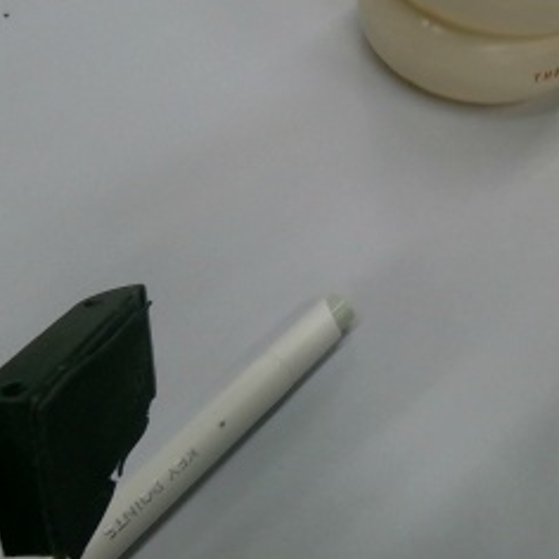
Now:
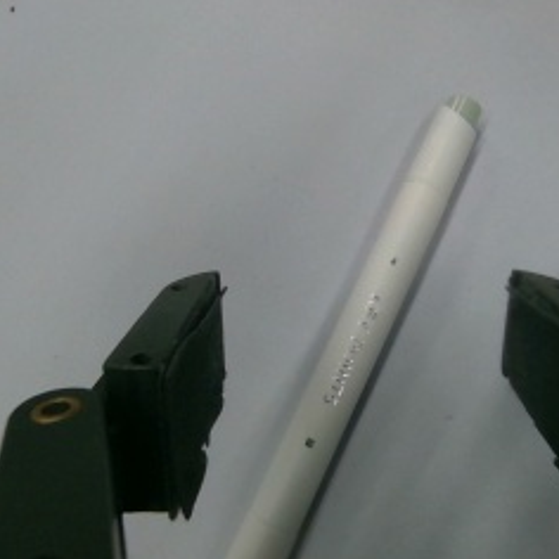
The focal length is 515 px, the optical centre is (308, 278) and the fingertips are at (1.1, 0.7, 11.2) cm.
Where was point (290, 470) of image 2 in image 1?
out of view
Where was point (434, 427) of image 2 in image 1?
out of view
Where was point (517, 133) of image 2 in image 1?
[375, 346]
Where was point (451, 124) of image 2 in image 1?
[321, 320]
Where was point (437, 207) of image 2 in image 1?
[283, 385]
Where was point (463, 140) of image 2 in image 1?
[326, 337]
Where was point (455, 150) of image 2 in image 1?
[316, 343]
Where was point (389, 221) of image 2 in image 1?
[236, 383]
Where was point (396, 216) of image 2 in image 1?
[243, 382]
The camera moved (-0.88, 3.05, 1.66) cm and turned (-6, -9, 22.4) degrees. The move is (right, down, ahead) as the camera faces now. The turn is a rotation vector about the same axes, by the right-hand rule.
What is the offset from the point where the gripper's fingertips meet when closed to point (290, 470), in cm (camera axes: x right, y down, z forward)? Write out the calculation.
Same point in image 1: out of view, so can't triangulate
Estimated depth ≈ 11.9 cm
Right of the camera = (x - centre x) × depth / focal length = (290 - 308) × 11.9 / 515 = -0.4 cm
Down from the camera = (y - centre y) × depth / focal length = (470 - 278) × 11.9 / 515 = 4.4 cm
Offset = (right, down, depth) - fingertips = (-0.4, 4.4, 11.9) - (1.1, 0.7, 11.2) = (-1.5, 3.7, 0.7) cm
Between the fingers? no
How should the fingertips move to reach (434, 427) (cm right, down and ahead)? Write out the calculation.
Same point in image 1: out of view, so can't triangulate
Estimated depth ≈ 12.4 cm
Right of the camera = (x - centre x) × depth / focal length = (434 - 308) × 12.4 / 515 = 3.0 cm
Down from the camera = (y - centre y) × depth / focal length = (427 - 278) × 12.4 / 515 = 3.6 cm
Offset = (right, down, depth) - fingertips = (3.0, 3.6, 12.4) - (1.1, 0.7, 11.2) = (1.9, 2.9, 1.2) cm
Between the fingers? no
